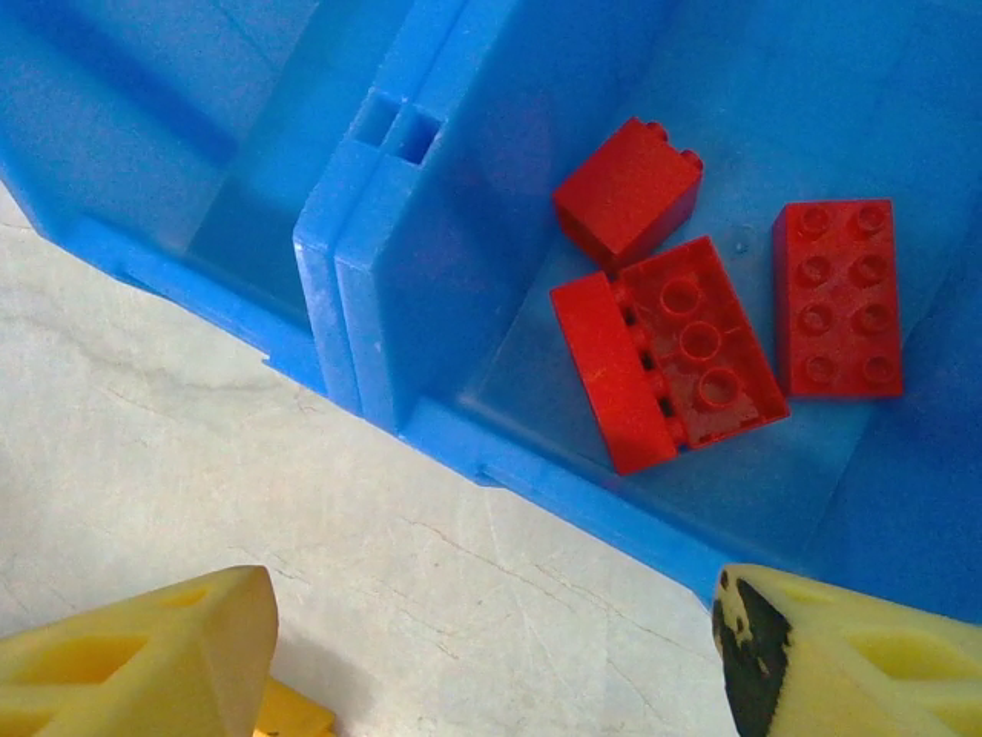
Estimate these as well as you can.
L/R of the small red plastic brick @ <833, 246> w.r.t. gripper - Right.
the blue tray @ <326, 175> horizontal offset from tool tip - 3.7cm left.
the blue tray depth from viewpoint - 13.4cm.
fingertip approach offset of the small red plastic brick @ <833, 246> - 12.2cm.
